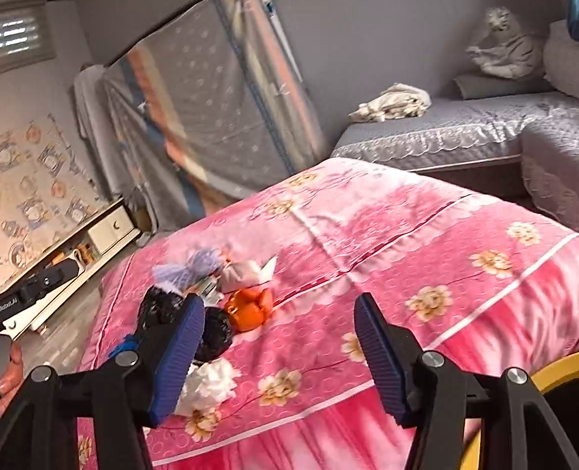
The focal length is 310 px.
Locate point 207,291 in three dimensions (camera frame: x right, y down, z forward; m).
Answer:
(-0.121, 0.084, 0.442)

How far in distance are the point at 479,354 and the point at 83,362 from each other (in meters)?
0.549

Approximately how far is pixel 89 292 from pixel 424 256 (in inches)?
102.92

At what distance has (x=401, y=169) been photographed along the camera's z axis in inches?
52.95

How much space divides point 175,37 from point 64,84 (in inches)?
62.86

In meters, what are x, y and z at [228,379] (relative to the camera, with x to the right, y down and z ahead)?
(-0.056, 0.138, 0.267)

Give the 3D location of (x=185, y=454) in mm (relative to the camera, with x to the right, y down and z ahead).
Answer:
(-92, 202, 217)

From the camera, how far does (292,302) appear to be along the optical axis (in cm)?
39.2

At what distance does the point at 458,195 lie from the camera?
1.485ft

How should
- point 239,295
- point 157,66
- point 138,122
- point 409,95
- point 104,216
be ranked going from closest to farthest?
point 239,295, point 409,95, point 157,66, point 138,122, point 104,216

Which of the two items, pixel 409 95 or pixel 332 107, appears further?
pixel 332 107

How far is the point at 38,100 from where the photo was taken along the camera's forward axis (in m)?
1.988

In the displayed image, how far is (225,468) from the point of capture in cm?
19.8

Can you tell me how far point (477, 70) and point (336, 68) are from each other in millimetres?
1063

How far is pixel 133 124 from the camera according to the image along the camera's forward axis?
225.3cm

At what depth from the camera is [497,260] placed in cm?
29.2

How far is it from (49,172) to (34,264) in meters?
0.865

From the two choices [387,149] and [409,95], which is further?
[409,95]

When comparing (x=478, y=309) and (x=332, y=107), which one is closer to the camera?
(x=478, y=309)

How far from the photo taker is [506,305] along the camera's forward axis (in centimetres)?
24.7

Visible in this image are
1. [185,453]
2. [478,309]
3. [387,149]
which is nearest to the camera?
[185,453]

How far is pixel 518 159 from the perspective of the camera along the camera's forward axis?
107.7cm

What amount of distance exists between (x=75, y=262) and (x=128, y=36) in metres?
3.182
